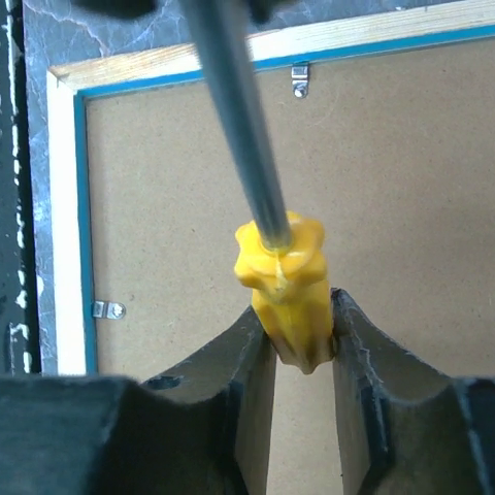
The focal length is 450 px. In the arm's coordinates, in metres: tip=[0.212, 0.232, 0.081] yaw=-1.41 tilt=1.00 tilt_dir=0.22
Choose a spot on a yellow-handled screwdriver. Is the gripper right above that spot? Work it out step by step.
Yellow-handled screwdriver: at (282, 268)
Spot straight below the gripper: (317, 298)
Gap right in the picture ≈ 0.004 m
Gap up in the picture ≈ 0.005 m
Picture right, in the arm's axes = (cos(yaw), sin(yaw)) = (cos(-1.41), sin(-1.41)) = (0.160, -0.987)
Picture up, in the arm's axes = (-sin(yaw), cos(yaw)) = (0.987, 0.160)
Move = gap right × picture right + gap up × picture up = 0.004 × (0.160, -0.987) + 0.005 × (0.987, 0.160) = (0.006, -0.003) m
Goal = tip + move = (0.212, 0.232) + (0.006, -0.003) = (0.218, 0.229) m
Distance to move = √(0.006² + (-0.003)²) = 0.007 m
Lined up (within 0.02 m)? 0.007 < 0.02, so yes
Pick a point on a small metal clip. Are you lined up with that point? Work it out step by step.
Small metal clip: at (105, 309)
Spot straight below the gripper: (317, 298)
Gap right in the picture ≈ -0.106 m
Gap up in the picture ≈ -0.006 m
Picture right, in the arm's axes = (cos(yaw), sin(yaw)) = (cos(-1.41), sin(-1.41)) = (0.160, -0.987)
Picture up, in the arm's axes = (-sin(yaw), cos(yaw)) = (0.987, 0.160)
Move = gap right × picture right + gap up × picture up = -0.106 × (0.160, -0.987) + (-0.006) × (0.987, 0.160) = (-0.023, 0.104) m
Goal = tip + move = (0.212, 0.232) + (-0.023, 0.104) = (0.189, 0.336) m
Distance to move = √((-0.023)² + 0.104²) = 0.107 m
Lined up (within 0.02 m)? 0.107 ≥ 0.02, so no
